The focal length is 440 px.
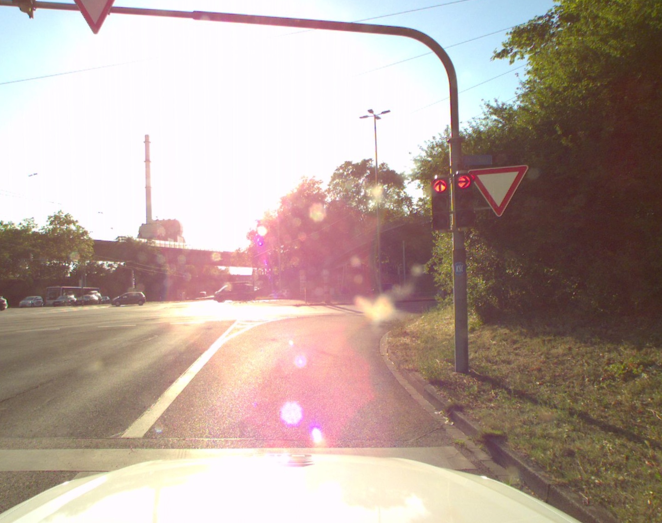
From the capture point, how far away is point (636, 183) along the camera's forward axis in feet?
24.5

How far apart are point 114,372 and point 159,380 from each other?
1.35m

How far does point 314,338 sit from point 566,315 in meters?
6.24

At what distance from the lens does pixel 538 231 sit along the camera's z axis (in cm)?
885

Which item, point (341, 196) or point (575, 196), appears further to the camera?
point (341, 196)

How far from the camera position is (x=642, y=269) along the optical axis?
291 inches

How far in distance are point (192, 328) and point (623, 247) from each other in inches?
511

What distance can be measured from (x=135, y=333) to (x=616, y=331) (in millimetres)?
13065

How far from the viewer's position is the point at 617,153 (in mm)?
8493

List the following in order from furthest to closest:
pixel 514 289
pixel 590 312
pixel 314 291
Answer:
1. pixel 314 291
2. pixel 514 289
3. pixel 590 312

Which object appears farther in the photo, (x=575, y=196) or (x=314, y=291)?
(x=314, y=291)

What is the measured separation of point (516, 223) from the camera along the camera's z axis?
944 centimetres

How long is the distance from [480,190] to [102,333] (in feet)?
42.4

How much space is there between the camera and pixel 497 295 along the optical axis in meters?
11.1

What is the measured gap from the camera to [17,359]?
8.86 m

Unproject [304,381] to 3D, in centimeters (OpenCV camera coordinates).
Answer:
(-47, 190, 702)

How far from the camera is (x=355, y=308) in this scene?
27560mm

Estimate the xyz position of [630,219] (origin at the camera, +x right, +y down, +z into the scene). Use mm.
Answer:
(4840, -661, 8215)

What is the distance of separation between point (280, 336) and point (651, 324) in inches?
348

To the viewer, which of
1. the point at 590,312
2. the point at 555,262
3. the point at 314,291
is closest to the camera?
the point at 590,312

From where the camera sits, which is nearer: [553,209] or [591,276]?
[591,276]

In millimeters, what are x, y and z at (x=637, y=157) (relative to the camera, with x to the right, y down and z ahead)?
(4614, -1552, 7703)

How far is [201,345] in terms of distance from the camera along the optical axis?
1130cm
